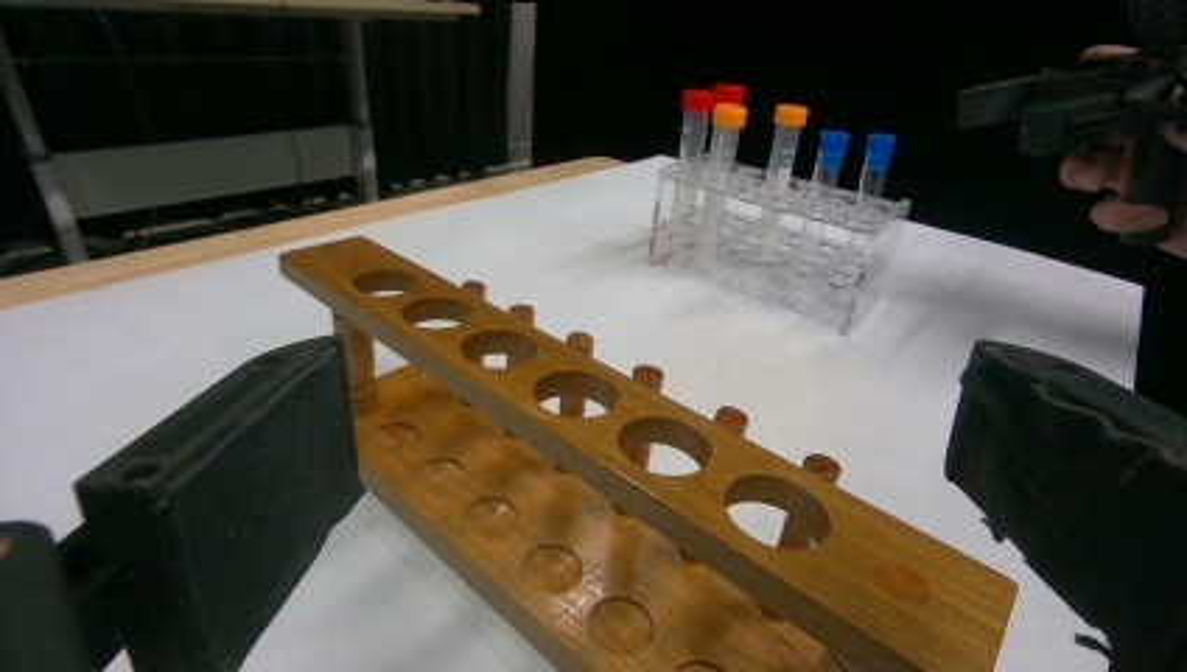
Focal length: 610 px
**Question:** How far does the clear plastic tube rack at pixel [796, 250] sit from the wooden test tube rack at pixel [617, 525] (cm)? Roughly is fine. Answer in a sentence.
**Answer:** The clear plastic tube rack at pixel [796, 250] lies at a distance from the wooden test tube rack at pixel [617, 525] of about 25 centimeters.

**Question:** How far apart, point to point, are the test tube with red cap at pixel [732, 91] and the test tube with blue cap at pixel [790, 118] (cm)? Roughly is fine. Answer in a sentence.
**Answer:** The real-world distance between the test tube with red cap at pixel [732, 91] and the test tube with blue cap at pixel [790, 118] is approximately 5 centimeters.

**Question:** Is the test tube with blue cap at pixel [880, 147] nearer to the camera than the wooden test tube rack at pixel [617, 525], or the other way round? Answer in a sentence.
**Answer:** Of the wooden test tube rack at pixel [617, 525] and the test tube with blue cap at pixel [880, 147], the shallower in depth is the wooden test tube rack.

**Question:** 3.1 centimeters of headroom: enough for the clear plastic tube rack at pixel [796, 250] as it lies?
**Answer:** no

